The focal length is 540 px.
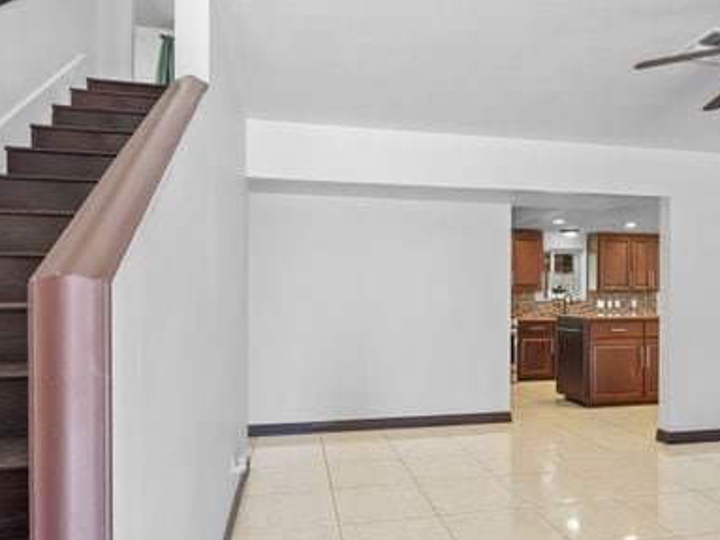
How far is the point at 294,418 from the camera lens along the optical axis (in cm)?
482

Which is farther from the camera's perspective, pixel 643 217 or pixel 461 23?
pixel 643 217

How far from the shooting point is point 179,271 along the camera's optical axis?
162cm

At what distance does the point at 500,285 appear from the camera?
205 inches

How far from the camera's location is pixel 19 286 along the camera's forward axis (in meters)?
2.12

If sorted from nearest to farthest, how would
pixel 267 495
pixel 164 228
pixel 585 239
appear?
1. pixel 164 228
2. pixel 267 495
3. pixel 585 239

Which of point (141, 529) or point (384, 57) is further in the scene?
point (384, 57)

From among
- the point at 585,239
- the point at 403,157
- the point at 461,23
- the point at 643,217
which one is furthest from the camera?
the point at 585,239

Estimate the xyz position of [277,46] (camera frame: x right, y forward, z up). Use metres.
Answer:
(-0.40, 2.85, 1.12)

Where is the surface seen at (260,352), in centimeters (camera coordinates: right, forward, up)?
(-84, 481, -73)

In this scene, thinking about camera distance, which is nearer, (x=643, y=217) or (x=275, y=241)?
(x=275, y=241)

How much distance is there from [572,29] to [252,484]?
321 cm

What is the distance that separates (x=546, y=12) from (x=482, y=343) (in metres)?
3.34

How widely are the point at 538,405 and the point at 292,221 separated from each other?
11.3 ft

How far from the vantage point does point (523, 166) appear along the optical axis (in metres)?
4.16

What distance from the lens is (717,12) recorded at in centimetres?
228

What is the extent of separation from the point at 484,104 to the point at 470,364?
2.56 m

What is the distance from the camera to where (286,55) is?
2.94m

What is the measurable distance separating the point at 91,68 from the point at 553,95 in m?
3.38

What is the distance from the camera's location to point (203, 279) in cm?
208

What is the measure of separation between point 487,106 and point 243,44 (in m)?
1.55

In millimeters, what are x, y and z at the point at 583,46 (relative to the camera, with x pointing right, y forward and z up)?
(1124, 2662, 1115)

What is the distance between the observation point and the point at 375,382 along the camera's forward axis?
4.94 metres
